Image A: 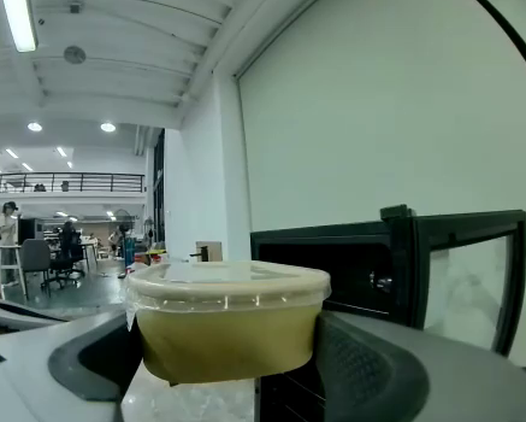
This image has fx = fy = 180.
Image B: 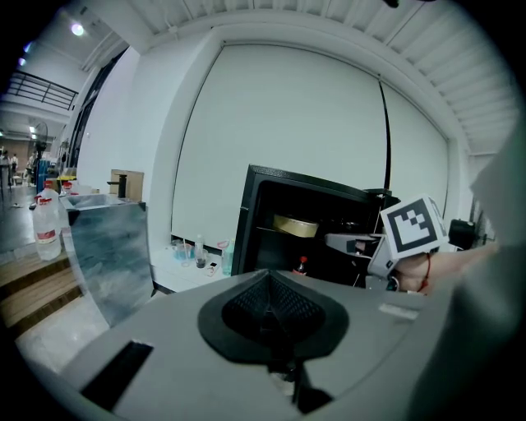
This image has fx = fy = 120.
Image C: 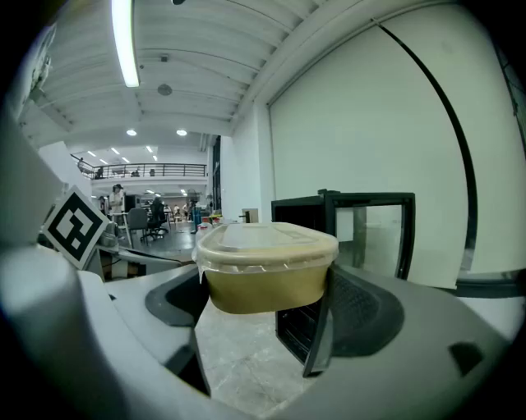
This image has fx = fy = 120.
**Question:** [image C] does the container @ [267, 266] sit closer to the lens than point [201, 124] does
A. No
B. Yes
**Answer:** B. Yes

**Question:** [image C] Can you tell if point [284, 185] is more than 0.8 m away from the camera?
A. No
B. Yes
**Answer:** B. Yes

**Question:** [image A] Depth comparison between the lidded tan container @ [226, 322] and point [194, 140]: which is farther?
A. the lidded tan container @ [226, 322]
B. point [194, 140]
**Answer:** B. point [194, 140]

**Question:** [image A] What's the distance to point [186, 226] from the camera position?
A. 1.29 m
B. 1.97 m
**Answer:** B. 1.97 m

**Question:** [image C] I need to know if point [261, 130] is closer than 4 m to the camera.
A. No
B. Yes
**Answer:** B. Yes

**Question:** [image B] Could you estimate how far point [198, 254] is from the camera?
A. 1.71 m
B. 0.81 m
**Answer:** B. 0.81 m

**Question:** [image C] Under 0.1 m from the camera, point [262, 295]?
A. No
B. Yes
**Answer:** B. Yes

